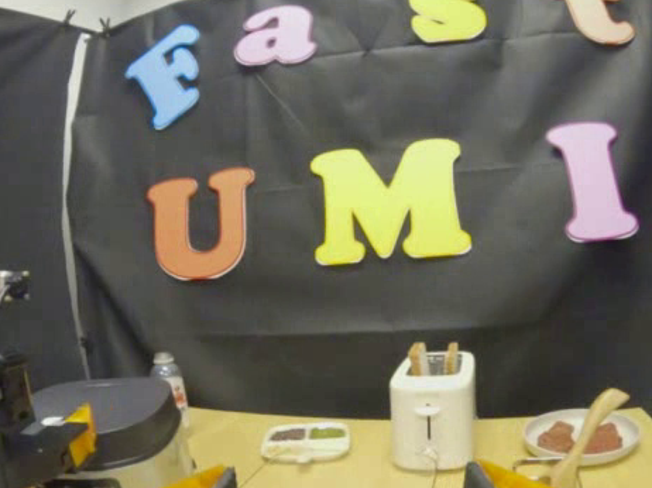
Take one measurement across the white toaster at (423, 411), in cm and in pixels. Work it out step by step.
Physical size ≈ 12.4 cm
Edge pixels: (391, 411), (474, 411)
Size in the image = 474 - 391 = 83 px
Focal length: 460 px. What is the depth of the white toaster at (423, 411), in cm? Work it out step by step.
Distance = focal length × physical size / size in the image = 460 × 12.4 / 83 = 68.7 cm
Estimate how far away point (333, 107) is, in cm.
103.8
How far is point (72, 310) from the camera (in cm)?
117.7
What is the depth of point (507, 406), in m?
0.95
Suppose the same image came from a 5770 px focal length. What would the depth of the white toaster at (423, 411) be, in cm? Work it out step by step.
Distance = focal length × physical size / size in the image = 5770 × 12.4 / 83 = 862.0 cm
